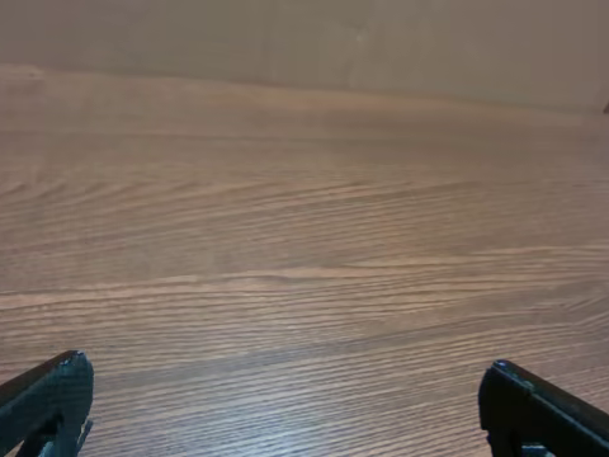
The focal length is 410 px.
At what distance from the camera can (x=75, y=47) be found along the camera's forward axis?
0.508 metres

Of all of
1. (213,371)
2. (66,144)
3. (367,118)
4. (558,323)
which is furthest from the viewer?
(367,118)

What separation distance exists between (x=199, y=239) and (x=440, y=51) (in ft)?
1.860

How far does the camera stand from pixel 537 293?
388 mm

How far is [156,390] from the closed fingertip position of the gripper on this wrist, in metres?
0.174

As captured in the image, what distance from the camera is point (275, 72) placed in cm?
62.2

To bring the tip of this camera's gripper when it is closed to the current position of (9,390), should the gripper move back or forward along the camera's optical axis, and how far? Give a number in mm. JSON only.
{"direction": "back", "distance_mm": 26}

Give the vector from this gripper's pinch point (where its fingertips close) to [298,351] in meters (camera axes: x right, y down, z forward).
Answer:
(0.000, 0.049, 0.185)

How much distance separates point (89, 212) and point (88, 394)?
27.4 cm

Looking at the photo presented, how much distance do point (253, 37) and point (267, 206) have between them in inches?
12.24

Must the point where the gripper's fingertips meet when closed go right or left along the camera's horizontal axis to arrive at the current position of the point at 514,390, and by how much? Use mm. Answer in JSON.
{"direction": "right", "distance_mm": 47}

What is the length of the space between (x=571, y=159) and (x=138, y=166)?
65.3cm

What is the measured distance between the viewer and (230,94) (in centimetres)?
56.2

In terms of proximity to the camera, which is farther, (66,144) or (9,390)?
(66,144)

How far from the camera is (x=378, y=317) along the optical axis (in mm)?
320

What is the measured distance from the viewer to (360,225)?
40.5 cm

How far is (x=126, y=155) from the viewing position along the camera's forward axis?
0.402 m

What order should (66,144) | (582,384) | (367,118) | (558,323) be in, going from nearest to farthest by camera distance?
(582,384), (558,323), (66,144), (367,118)

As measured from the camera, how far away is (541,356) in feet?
1.081

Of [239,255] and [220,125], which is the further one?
[220,125]

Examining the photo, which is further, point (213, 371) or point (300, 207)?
point (300, 207)

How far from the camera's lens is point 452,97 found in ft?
2.521

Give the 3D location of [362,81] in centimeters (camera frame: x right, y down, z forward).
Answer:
(9.4, -24.2, 68.3)

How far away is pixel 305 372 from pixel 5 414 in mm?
218

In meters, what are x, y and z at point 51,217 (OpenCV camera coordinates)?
(-0.201, -0.009, 0.318)

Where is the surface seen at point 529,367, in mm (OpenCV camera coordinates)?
(171, 106, 317)

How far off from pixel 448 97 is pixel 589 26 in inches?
11.35
